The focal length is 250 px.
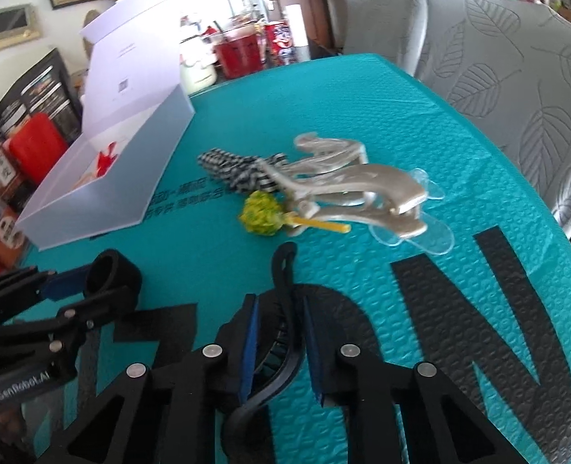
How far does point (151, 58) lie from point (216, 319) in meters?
0.403

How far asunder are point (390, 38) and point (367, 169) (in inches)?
27.64

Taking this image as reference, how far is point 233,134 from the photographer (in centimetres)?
26.0

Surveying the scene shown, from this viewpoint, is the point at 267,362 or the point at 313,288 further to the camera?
the point at 313,288

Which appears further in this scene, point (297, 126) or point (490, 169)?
point (297, 126)

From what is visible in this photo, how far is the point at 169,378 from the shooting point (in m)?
0.065

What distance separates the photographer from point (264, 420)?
9.6 cm

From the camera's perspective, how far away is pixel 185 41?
340 millimetres

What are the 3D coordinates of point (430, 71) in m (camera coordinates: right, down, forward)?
(0.271, -0.298, 0.344)

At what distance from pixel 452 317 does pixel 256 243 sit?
0.125 meters

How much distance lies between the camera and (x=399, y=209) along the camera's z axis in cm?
9.2

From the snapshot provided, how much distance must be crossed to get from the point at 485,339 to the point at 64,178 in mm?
516

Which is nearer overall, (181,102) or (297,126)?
(297,126)

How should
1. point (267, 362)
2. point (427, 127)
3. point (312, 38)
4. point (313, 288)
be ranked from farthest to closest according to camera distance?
point (312, 38) > point (427, 127) > point (313, 288) > point (267, 362)

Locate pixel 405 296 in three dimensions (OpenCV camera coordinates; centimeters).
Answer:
(6.3, 3.4, 12.1)

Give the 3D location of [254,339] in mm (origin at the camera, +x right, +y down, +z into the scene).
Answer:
(-12, 41, 91)

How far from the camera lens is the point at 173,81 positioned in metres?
0.296

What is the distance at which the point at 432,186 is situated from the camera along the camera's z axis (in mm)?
160

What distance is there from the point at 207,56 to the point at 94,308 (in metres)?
0.458

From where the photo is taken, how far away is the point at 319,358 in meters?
0.076

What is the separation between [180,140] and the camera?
28.8cm

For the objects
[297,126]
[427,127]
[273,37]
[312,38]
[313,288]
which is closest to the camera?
[313,288]

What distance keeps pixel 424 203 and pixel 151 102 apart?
383mm
